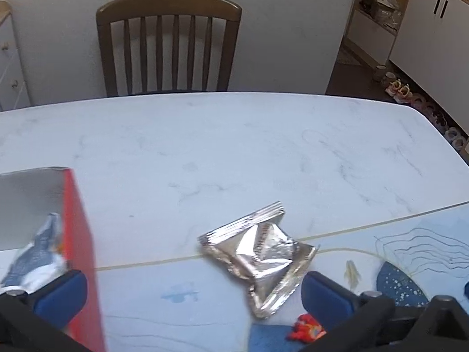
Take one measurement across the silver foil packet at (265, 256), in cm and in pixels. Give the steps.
Physical size ≈ 8.6 cm
Edges: (237, 219), (293, 292)
Size in pixels = √((293 − 237)² + (292 − 219)²) = 92 px
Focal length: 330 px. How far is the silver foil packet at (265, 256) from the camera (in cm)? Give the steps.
Depth = focal length × physical size / size in pixels = 330 × 8.6 / 92 = 30.8 cm
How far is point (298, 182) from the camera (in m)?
0.394
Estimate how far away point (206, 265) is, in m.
0.321
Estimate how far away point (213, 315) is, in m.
0.285
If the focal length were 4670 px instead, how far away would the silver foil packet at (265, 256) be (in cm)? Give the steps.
Depth = focal length × physical size / size in pixels = 4670 × 8.6 / 92 = 436.5 cm
